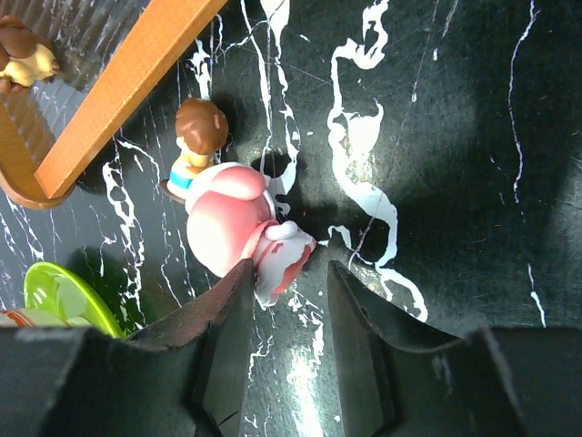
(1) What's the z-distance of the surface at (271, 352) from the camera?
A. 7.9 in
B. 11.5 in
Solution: A
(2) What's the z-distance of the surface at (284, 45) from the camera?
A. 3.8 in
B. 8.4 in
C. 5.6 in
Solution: C
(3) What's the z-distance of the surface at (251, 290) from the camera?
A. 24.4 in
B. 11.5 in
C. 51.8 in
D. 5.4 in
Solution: D
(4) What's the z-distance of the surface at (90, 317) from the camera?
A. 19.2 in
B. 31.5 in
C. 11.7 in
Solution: C
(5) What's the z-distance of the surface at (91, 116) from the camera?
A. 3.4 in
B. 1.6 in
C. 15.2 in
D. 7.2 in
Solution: D
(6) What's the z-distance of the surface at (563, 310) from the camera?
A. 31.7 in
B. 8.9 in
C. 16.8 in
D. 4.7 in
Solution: D
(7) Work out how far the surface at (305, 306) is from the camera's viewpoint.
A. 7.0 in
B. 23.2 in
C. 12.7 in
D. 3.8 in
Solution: A
